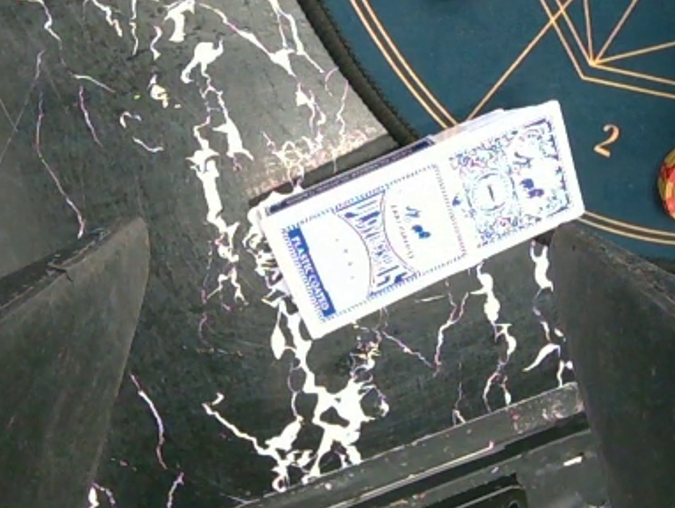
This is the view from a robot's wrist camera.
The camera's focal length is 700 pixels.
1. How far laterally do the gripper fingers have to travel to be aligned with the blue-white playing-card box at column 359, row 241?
right: 0.3 cm
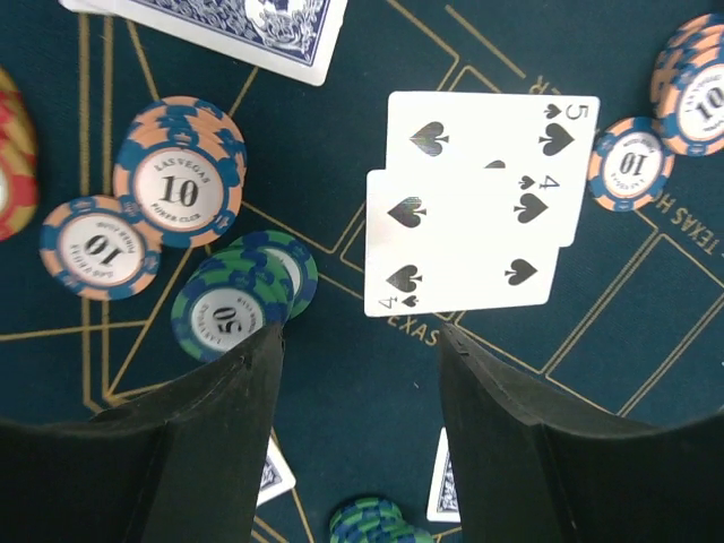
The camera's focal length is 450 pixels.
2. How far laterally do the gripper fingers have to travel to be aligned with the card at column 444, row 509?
right: 4.7 cm
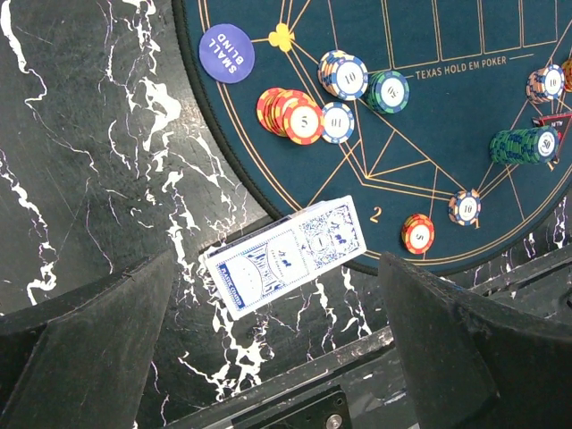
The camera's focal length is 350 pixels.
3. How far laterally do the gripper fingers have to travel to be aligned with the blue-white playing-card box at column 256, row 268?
left: 1.9 cm
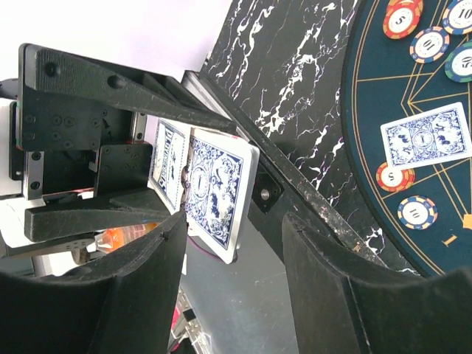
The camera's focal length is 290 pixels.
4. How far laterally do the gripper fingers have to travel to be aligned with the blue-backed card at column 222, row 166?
left: 0.6 cm
